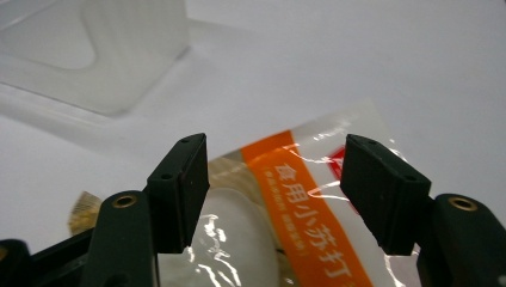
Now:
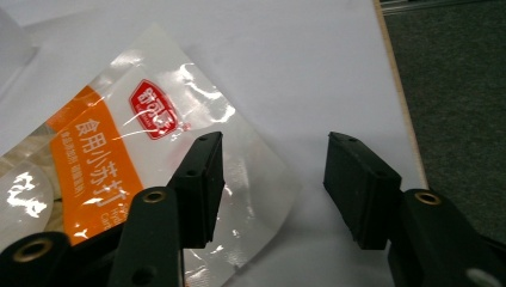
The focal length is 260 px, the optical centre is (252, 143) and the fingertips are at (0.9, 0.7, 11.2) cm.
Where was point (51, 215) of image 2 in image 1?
[280, 269]
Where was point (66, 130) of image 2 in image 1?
[268, 169]
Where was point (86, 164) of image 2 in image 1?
[295, 217]
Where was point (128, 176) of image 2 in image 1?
[347, 251]
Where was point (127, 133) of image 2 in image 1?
[327, 194]
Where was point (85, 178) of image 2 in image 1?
[302, 235]
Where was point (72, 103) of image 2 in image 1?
[267, 140]
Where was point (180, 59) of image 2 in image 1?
[385, 134]
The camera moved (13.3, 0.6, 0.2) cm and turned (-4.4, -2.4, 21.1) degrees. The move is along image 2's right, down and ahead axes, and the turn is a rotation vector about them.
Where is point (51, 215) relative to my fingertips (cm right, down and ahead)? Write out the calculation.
Same point in image 1: (280, 269)
Lens distortion: small
Corrected for the turn = (280, 269) rotated by (4.4, 2.4, -21.1) degrees = (329, 227)
Shift in x = 329 − 51 = 278 px
Pixels from centre = 329 − 252 = 77 px
Depth = (focal length × move right − pixels from centre × move ahead) / shift = (260 × 13.3 − 77 × 0.2) / 278 = (3458 − 15.4) / 278 = 3442.6 / 278 = 12.4 cm
Right of the camera = (x − centre x) × depth / focal length = (51 − 252) × 12.4 / 260 = -9.6 cm
Down from the camera = (y − centre y) × depth / focal length = (215 − 143) × 12.4 / 260 = 3.4 cm
Offset = (right, down, depth) − fingertips = (-9.6, 3.4, 12.4) − (0.9, 0.7, 11.2) = (-10.5, 2.7, 1.2) cm
Would closing now pinch that exact spot? no
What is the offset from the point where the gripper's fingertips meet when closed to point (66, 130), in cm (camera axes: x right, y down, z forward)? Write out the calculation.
Same point in image 1: (268, 169)
Lens distortion: small
Corrected for the turn = (268, 169) rotated by (4.4, 2.4, -21.1) degrees = (283, 140)
Shift in x = 283 − 66 = 217 px
Pixels from centre = 283 − 252 = 31 px
Depth = (focal length × move right − pixels from centre × move ahead) / shift = (260 × 13.3 − 31 × 0.2) / 217 = (3458 − 6.2) / 217 = 3451.8 / 217 = 15.9 cm
Right of the camera = (x − centre x) × depth / focal length = (66 − 252) × 15.9 / 260 = -11.4 cm
Down from the camera = (y − centre y) × depth / focal length = (130 − 143) × 15.9 / 260 = -0.8 cm
Offset = (right, down, depth) − fingertips = (-11.4, -0.8, 15.9) − (0.9, 0.7, 11.2) = (-12.3, -1.5, 4.7) cm
Would closing now pinch that exact spot? no
